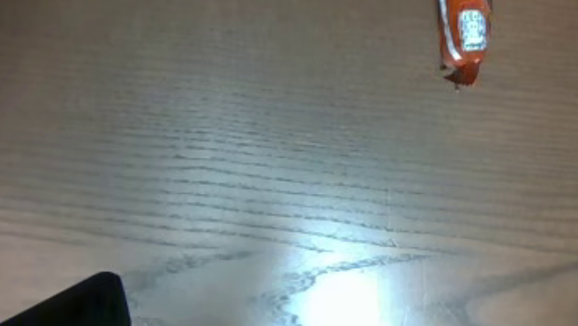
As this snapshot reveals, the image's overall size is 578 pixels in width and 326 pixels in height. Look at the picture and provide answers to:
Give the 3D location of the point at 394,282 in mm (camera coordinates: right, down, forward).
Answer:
(65, 73, 328)

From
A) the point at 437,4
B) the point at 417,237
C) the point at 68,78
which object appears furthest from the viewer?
the point at 417,237

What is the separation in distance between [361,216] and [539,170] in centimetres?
11.0

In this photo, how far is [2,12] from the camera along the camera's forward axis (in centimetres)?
28.6

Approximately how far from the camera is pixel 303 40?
284 millimetres

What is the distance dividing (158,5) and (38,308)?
0.22m

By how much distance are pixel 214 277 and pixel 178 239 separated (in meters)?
0.03

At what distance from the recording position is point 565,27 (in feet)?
0.90

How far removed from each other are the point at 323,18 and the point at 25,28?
149mm

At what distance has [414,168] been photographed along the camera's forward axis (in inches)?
11.99

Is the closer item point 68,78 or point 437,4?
point 437,4

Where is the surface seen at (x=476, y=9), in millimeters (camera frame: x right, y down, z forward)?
(88, -72, 236)

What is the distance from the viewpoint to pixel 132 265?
328mm

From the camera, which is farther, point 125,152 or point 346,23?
point 125,152

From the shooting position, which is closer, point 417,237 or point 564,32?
point 564,32

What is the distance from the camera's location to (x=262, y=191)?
0.31 m

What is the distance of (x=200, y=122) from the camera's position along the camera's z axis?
0.986 feet

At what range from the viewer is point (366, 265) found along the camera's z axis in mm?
325

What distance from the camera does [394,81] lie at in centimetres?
28.9

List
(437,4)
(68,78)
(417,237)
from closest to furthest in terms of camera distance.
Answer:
1. (437,4)
2. (68,78)
3. (417,237)

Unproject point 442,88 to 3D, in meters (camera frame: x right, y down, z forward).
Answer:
(0.086, -0.042, 0.289)

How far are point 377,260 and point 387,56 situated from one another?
4.83 inches
